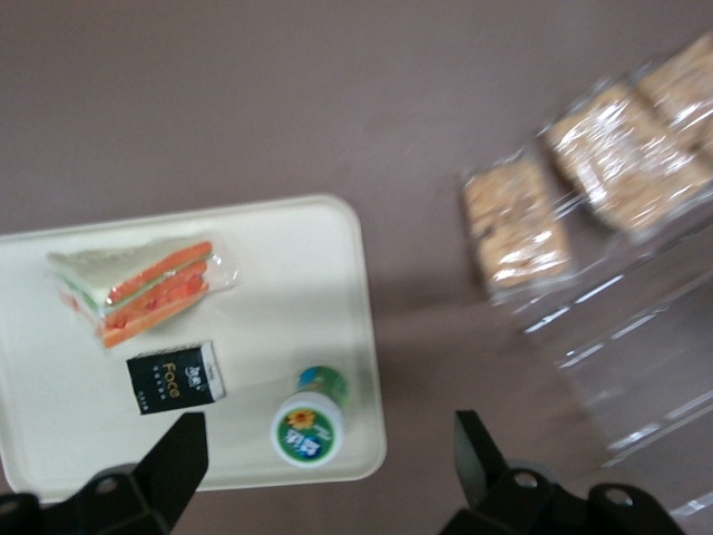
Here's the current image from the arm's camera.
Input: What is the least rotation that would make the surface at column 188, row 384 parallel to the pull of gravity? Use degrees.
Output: 85
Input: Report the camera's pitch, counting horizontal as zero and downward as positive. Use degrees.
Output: 82
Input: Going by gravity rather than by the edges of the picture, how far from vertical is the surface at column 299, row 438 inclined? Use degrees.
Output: 86
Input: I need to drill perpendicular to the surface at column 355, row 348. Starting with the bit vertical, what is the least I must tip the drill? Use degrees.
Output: 2
